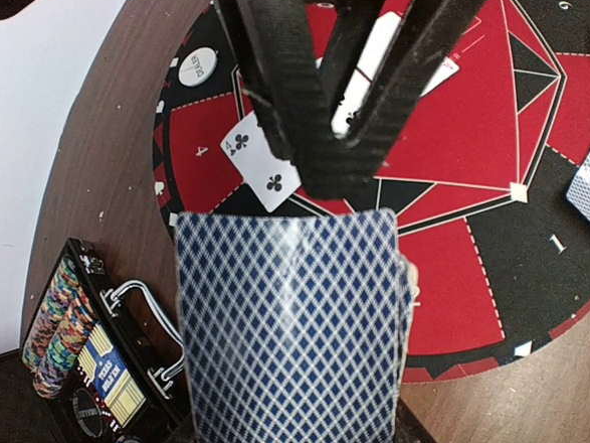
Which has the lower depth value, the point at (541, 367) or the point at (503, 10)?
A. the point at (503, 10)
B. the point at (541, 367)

B.

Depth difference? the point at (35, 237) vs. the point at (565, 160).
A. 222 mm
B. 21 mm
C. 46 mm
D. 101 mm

A.

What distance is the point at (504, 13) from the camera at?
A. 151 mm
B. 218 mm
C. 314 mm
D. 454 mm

B.

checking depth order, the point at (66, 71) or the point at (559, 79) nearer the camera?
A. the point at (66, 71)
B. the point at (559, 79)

B.

